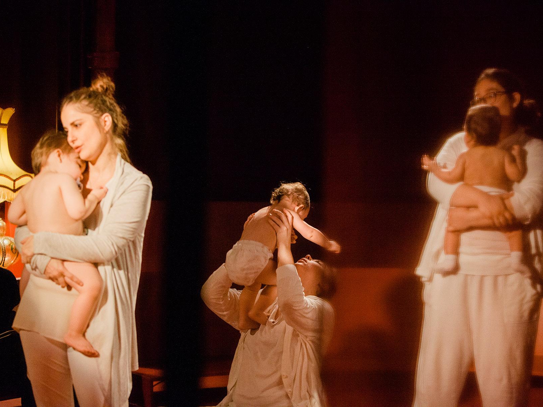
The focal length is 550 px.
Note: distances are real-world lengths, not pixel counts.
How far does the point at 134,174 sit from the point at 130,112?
0.80 m

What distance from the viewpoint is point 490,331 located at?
2194mm

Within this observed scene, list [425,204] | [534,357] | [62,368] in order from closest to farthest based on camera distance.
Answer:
[62,368] < [534,357] < [425,204]

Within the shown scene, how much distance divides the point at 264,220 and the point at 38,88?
1393 mm

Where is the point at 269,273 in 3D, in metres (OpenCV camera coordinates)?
(-0.01, 0.35, 2.72)

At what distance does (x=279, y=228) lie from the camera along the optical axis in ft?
8.59

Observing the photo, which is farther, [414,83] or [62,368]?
[414,83]

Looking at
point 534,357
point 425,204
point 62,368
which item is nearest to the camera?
point 62,368

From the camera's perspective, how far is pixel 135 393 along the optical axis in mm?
3195

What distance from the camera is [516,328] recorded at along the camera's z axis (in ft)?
7.16

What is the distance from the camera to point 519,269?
2.16 metres

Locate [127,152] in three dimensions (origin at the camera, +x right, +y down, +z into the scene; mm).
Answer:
(-591, -209, 2279)

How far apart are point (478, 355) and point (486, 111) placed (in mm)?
981

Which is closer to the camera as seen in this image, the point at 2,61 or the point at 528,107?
the point at 528,107

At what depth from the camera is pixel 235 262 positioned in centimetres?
267

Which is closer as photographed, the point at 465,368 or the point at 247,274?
the point at 465,368

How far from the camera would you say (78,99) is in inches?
85.2

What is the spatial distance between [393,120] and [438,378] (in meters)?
1.37

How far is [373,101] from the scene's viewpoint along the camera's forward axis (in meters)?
2.99

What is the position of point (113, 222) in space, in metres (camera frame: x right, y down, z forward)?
(-0.60, 0.07, 2.12)

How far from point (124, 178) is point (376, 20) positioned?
1.66m

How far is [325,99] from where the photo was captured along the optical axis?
10.3ft

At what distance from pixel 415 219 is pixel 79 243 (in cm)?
187
